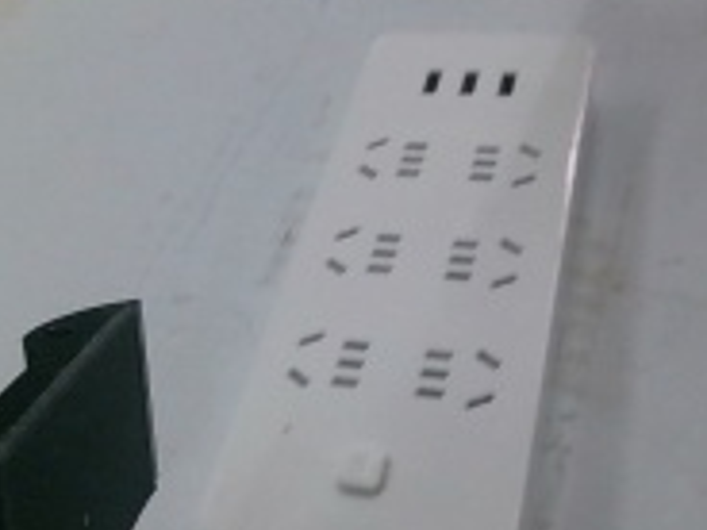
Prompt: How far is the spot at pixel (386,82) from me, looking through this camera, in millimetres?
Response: 326 mm

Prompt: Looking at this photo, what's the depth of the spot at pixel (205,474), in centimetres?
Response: 26.2 cm

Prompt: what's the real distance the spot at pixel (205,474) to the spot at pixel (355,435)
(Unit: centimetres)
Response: 6.2 cm

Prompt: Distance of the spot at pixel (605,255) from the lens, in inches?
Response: 11.4 in

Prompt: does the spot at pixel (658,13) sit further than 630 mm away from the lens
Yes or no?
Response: No

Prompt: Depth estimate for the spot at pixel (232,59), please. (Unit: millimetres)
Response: 408 mm

